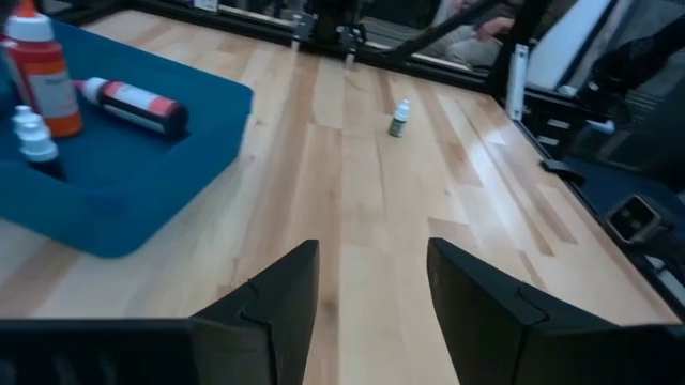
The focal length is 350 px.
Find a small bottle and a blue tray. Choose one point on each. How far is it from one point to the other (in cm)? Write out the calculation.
Small bottle: at (400, 117), depth: about 46.0 cm
Blue tray: at (108, 193), depth: about 19.4 cm
Gap in the image plane: about 23.1 cm
Depth gap = 46.0 - 19.4 = 26.6 cm
Distance = sqrt(gap in the image plane^2 + depth gap^2) = sqrt(23.1^2 + 26.6^2) = 35.2 cm
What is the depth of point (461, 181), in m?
0.421
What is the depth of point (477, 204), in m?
0.388
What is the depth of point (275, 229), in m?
0.288
